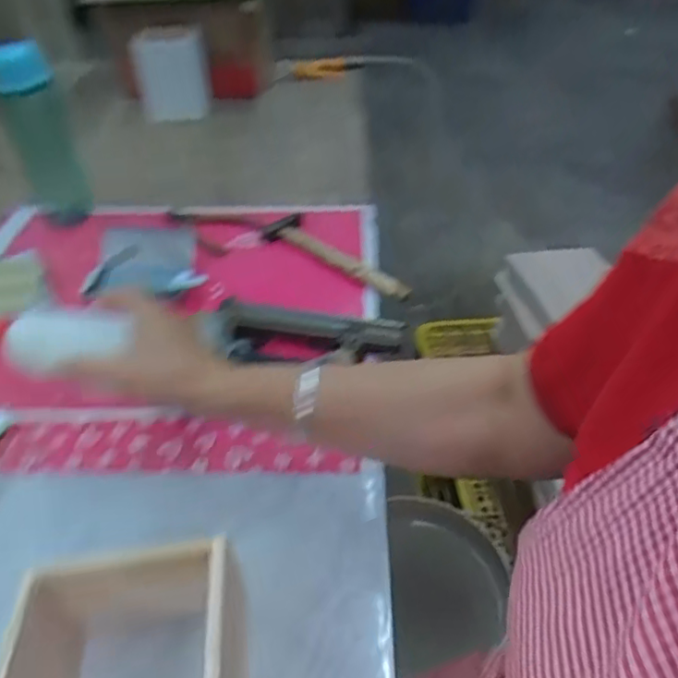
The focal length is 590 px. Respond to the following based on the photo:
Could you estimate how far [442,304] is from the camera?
159.5 cm

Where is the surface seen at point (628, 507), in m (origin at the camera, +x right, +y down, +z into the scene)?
(0.112, 0.065, 0.227)

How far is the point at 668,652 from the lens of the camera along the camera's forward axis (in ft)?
0.601

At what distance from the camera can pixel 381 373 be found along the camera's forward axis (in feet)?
1.399

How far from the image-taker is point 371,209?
875 millimetres

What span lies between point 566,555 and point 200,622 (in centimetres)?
26.8

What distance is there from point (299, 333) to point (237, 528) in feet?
0.762

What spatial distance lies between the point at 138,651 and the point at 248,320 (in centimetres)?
34.8

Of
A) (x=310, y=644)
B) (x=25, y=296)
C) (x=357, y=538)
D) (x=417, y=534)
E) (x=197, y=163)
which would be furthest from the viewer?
(x=197, y=163)

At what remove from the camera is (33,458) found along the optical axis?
0.554m

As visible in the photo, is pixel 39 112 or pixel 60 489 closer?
pixel 60 489

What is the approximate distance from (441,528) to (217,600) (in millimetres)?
571

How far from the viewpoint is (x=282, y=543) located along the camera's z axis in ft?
1.574

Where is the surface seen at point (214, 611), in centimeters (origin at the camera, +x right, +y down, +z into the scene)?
(-7.4, 16.3, 35.2)

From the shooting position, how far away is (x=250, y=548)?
47.9cm

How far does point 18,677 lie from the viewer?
1.153 feet

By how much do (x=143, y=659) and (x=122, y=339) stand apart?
231 mm

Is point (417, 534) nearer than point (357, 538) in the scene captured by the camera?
No

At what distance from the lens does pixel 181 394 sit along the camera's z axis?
0.422 metres

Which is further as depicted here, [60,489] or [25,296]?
[25,296]

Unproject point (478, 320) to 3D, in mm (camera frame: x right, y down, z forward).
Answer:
(298, -39, 1264)

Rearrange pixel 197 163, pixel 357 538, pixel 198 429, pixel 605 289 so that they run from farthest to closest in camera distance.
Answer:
1. pixel 197 163
2. pixel 198 429
3. pixel 357 538
4. pixel 605 289

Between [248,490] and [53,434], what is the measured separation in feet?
0.703
